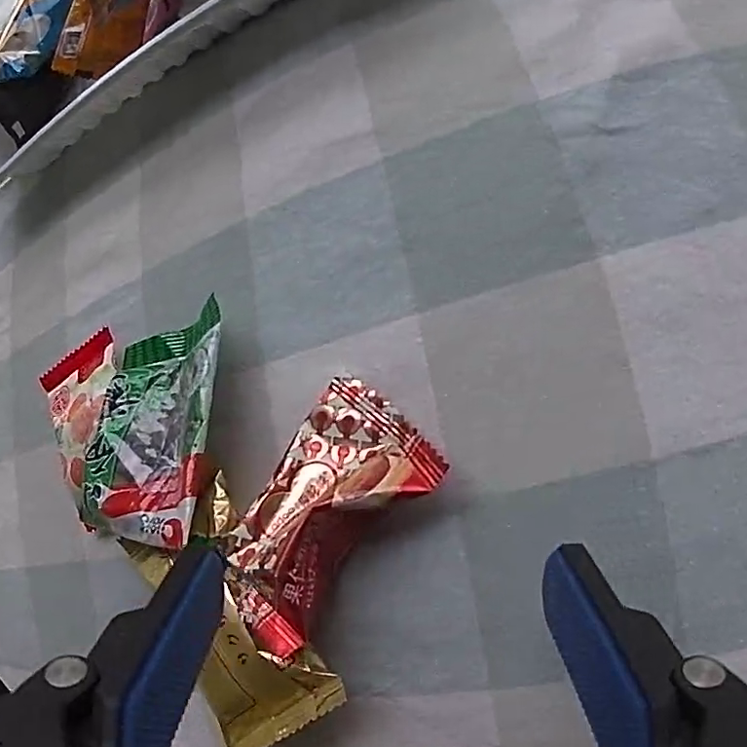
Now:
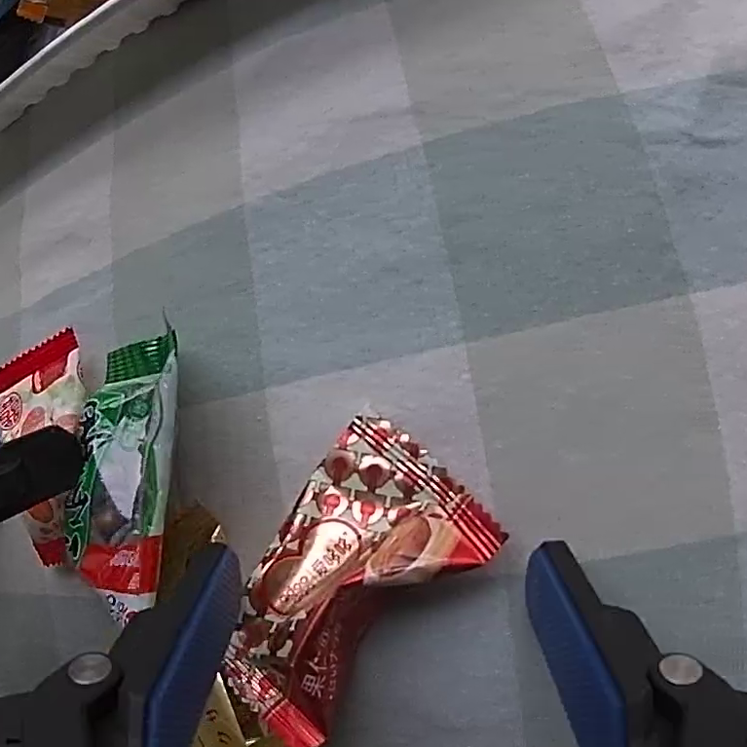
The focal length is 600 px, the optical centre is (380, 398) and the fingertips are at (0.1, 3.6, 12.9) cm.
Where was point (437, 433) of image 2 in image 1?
[397, 388]
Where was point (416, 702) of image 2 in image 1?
[389, 620]
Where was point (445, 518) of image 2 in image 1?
[403, 456]
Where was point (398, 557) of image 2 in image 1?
[360, 486]
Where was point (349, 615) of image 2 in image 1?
[325, 537]
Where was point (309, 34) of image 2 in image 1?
[292, 75]
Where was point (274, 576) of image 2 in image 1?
[267, 507]
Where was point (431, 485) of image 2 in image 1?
[393, 430]
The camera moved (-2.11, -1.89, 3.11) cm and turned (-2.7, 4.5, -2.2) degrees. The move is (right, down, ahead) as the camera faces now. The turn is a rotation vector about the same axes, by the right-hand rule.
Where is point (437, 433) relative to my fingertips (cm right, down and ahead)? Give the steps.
Same point in image 1: (397, 388)
Lens distortion: small
With the camera's turn undone = (397, 388) rotated by (2.7, -4.5, 2.2) degrees = (351, 359)
Disparity in x = 351 - 437 = -86 px
Pixels from centre = 351 - 380 = -29 px
Depth = (focal length * move right - pixels from centre * move ahead) / disparity = (600 * (-2.11) - (-29) * 3.11) / (-86) = (-1266 - (-90.19)) / (-86) = -1175.81 / (-86) = 13.7 cm
Right of the camera = (x - centre x) * depth / focal length = (437 - 380) * 13.7 / 600 = 1.3 cm
Down from the camera = (y - centre y) * depth / focal length = (433 - 398) * 13.7 / 600 = 0.8 cm
Offset = (right, down, depth) - fingertips = (1.3, 0.8, 13.7) - (0.1, 3.6, 12.9) = (1.2, -2.8, 0.8) cm
Between the fingers? no
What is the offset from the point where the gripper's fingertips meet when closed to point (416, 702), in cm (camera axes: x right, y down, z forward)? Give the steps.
Same point in image 1: (389, 620)
Lens distortion: too large to triangulate
Estimated depth ≈ 13.4 cm
Right of the camera ≈ 0.9 cm
Down from the camera ≈ 7.5 cm
Offset = (right, down, depth) - fingertips = (0.9, 7.5, 13.4) - (0.1, 3.6, 12.9) = (0.8, 3.9, 0.5) cm
Between the fingers? no
